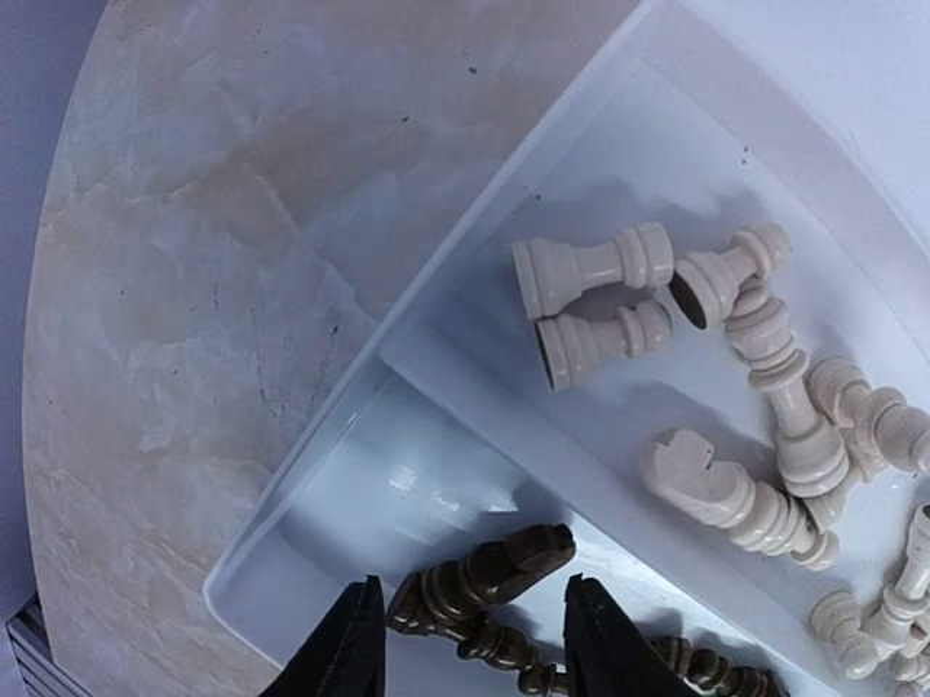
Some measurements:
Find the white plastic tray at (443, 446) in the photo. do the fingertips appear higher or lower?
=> lower
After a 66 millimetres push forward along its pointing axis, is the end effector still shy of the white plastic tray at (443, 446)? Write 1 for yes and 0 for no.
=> 0
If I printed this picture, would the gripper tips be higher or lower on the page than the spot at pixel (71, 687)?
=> higher
